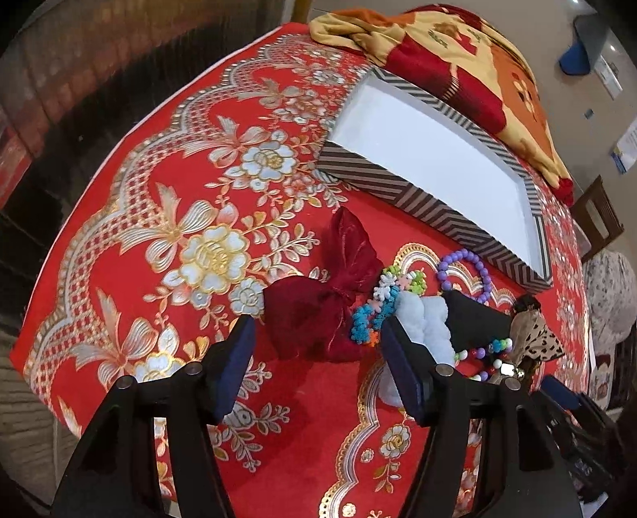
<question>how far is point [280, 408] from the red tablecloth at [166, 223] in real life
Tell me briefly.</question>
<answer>approx 160 mm</answer>
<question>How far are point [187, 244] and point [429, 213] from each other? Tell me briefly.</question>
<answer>Roughly 205 mm in a straight line.</answer>
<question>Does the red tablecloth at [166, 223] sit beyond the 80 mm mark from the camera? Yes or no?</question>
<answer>Yes</answer>
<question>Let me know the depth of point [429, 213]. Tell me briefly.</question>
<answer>Maybe 210 mm.</answer>
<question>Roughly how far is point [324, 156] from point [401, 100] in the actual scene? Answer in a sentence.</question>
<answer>My estimate is 227 mm.</answer>
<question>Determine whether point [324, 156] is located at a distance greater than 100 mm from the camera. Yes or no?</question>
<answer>Yes</answer>
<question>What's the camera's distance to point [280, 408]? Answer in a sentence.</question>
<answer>It's 144 mm away.</answer>
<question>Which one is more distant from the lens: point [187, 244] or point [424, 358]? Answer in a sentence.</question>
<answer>Point [187, 244] is deeper.</answer>
